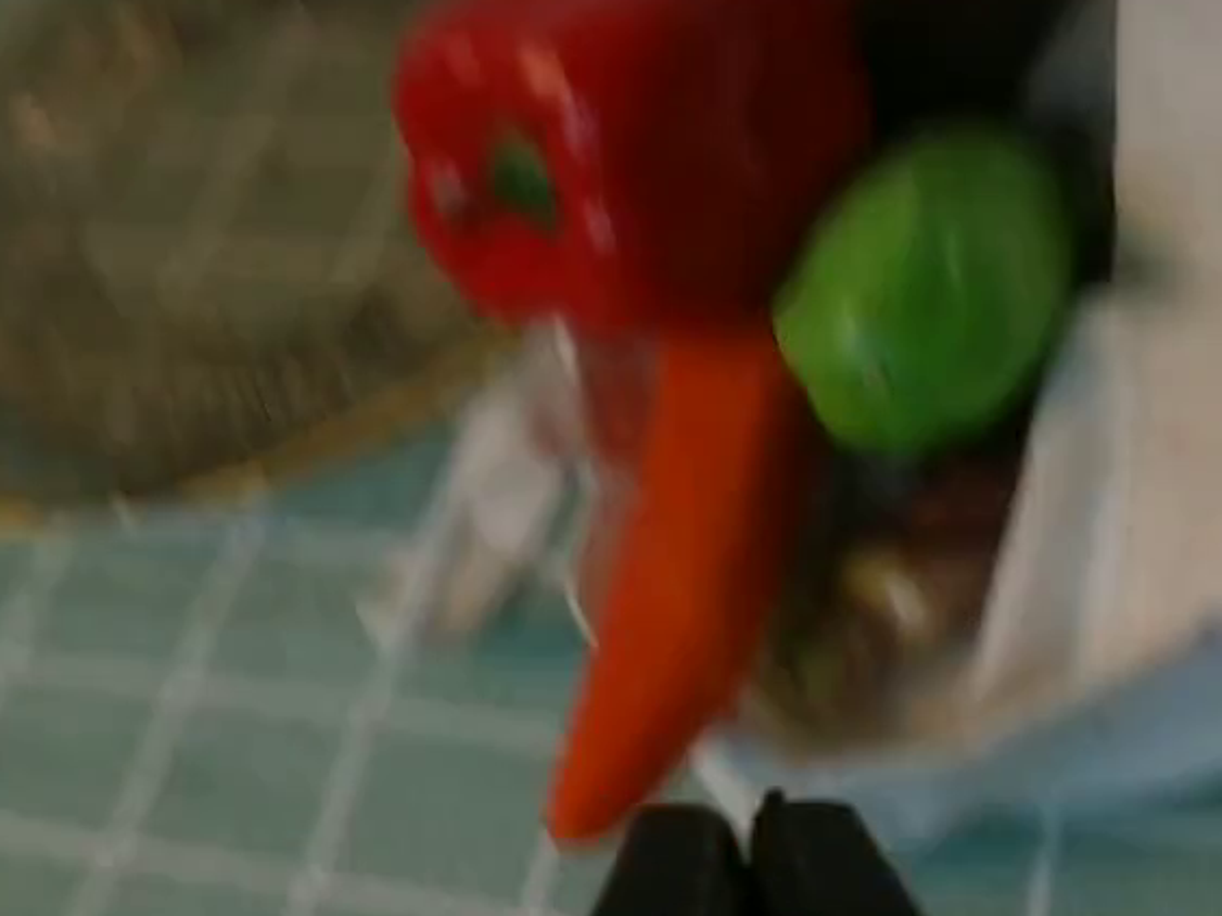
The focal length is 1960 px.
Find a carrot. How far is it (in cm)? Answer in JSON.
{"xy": [734, 443], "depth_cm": 35.5}
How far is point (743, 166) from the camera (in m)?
0.36
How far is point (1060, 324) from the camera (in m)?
0.35
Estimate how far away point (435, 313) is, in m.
0.45
